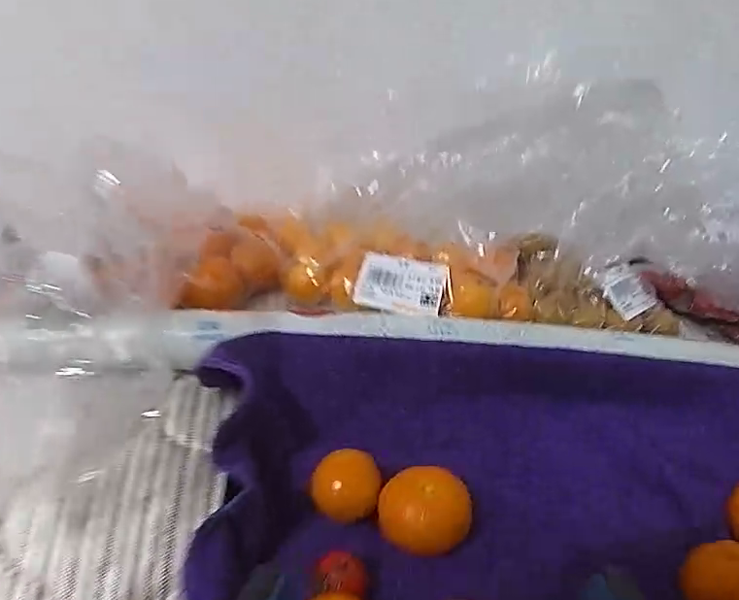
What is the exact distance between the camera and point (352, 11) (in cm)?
39.3

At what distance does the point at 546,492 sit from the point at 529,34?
0.328 metres

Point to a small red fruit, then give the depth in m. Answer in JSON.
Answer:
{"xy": [338, 574], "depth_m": 0.215}

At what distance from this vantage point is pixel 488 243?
412 mm

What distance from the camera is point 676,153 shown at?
1.356 feet

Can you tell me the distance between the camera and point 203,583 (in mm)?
193

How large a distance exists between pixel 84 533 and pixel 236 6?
1.137ft

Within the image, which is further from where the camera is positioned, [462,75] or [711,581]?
[462,75]

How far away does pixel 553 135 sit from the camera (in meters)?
0.428

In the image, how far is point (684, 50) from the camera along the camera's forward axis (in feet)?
1.355

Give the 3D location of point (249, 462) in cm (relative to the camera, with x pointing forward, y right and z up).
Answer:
(24.5, -5.2, -6.7)

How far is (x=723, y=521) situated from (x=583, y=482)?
0.268ft

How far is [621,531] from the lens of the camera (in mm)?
258

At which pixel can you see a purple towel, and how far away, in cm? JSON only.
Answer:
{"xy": [550, 421], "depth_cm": 31.9}

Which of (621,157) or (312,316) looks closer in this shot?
(312,316)

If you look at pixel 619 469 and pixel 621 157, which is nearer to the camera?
pixel 619 469

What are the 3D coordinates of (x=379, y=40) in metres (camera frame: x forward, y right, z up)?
(0.406, 0.002, 0.190)

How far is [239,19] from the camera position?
38.9 centimetres

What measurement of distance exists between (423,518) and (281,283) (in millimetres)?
218
